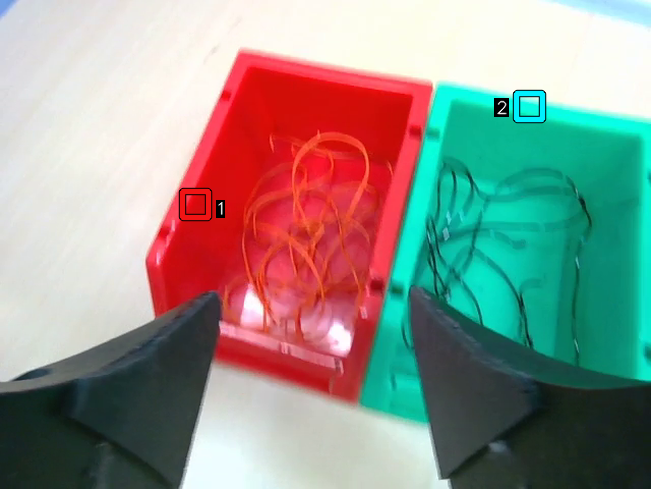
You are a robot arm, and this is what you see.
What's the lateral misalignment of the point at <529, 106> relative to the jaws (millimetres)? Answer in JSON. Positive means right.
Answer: {"right_mm": 121}
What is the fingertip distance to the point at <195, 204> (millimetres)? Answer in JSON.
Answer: {"answer_mm": 114}
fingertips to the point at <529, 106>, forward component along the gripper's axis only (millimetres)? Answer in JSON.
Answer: {"answer_mm": 126}
